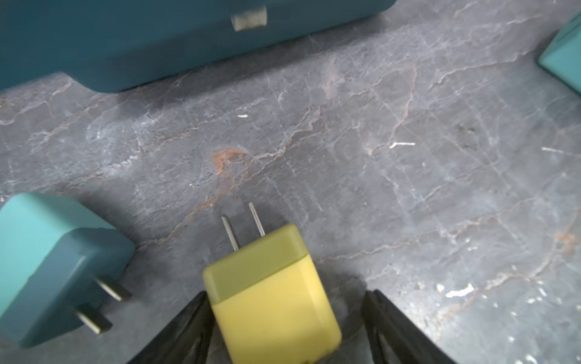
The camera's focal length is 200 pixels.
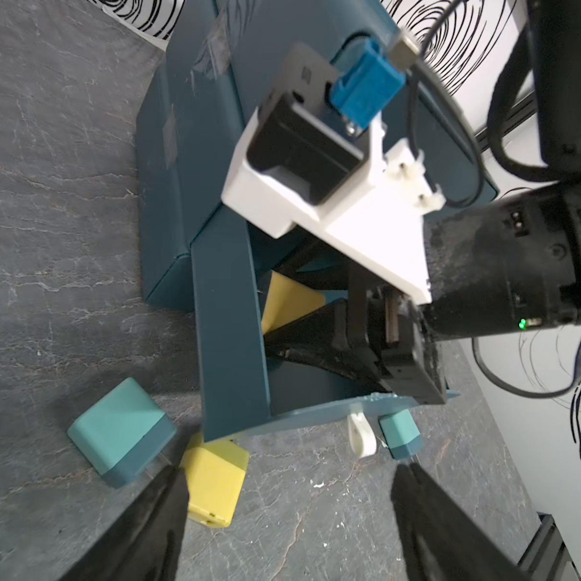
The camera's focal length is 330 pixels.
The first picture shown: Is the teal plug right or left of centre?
left

